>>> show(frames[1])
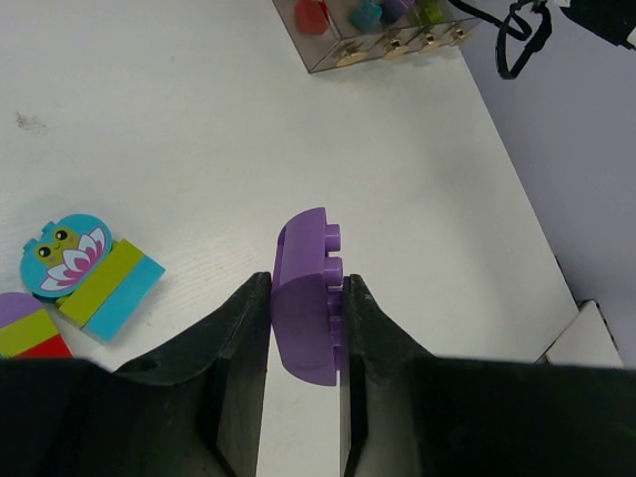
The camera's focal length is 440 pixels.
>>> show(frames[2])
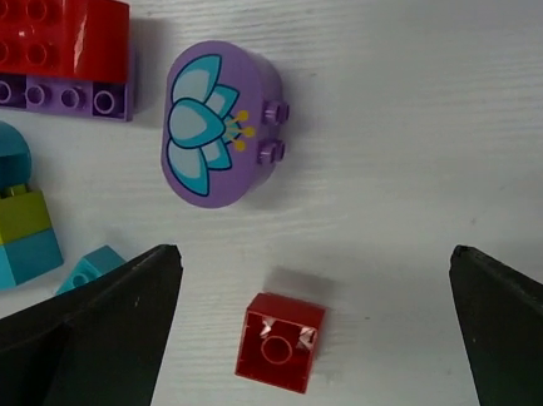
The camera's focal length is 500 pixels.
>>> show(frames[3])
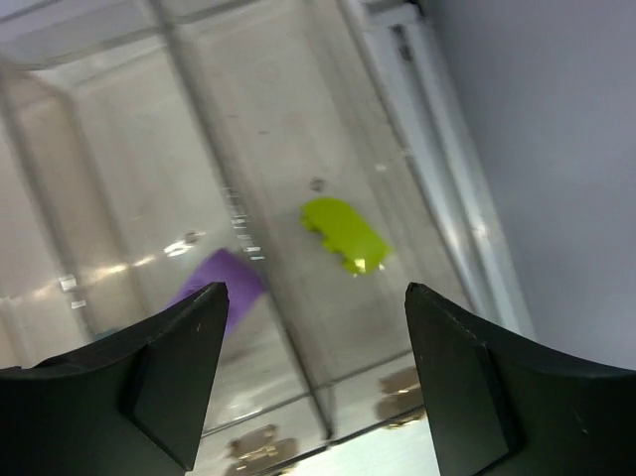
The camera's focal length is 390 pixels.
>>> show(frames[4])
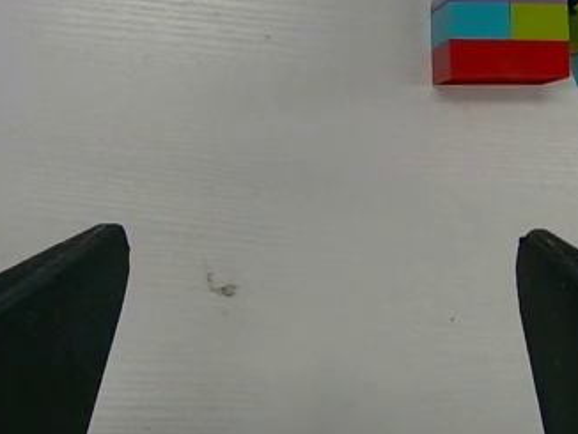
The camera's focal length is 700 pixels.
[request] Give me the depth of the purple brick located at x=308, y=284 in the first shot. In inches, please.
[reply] 4.9in or so.
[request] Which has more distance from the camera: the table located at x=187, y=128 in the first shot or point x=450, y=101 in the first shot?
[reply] Point x=450, y=101 in the first shot, I'd say.
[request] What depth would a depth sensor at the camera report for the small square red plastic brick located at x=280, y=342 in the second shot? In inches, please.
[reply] I'd say 8.5in.
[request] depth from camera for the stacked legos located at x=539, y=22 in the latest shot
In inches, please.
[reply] Somewhere near 12.9in.
